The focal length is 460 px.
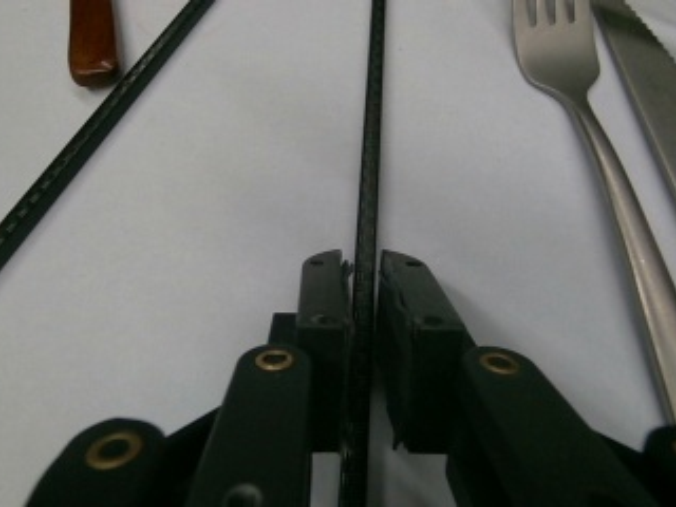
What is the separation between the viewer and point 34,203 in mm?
126

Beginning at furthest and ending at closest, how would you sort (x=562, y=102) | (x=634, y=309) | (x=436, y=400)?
(x=562, y=102) > (x=634, y=309) > (x=436, y=400)

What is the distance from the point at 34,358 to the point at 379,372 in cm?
8.5

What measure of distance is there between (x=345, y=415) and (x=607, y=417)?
0.197 feet

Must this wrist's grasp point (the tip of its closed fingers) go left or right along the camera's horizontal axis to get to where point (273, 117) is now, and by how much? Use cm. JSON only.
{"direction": "left", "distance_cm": 2.2}

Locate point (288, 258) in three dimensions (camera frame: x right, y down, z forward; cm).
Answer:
(-1.3, 0.1, 11.7)

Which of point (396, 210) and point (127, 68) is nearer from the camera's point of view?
point (396, 210)

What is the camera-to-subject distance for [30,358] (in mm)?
109

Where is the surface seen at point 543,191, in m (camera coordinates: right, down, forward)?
(0.053, -0.016, 0.122)

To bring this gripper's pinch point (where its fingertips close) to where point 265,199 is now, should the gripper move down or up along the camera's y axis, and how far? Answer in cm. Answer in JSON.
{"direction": "up", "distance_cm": 2.1}

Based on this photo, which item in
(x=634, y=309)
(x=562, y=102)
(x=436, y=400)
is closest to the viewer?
(x=436, y=400)

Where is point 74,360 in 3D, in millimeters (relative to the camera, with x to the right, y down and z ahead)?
(-64, 26, 108)

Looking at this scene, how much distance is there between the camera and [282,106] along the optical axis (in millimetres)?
137

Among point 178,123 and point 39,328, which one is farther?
point 178,123

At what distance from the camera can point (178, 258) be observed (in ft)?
0.39

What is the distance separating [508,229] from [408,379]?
0.202 ft

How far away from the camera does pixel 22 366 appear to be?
0.354 feet

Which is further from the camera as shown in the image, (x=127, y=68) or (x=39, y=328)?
(x=127, y=68)

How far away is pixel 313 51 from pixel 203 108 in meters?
0.04

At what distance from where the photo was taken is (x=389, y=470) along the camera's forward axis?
0.267 feet

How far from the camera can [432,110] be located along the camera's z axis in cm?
13.4

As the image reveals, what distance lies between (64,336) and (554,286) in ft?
0.40

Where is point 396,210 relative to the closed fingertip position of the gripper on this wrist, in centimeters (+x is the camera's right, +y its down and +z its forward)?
(1.2, -1.8, 0.9)

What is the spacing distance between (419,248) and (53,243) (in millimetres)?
98

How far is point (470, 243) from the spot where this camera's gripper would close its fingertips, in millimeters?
32

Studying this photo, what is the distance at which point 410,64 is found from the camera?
0.14 meters

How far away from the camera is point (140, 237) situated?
121 millimetres
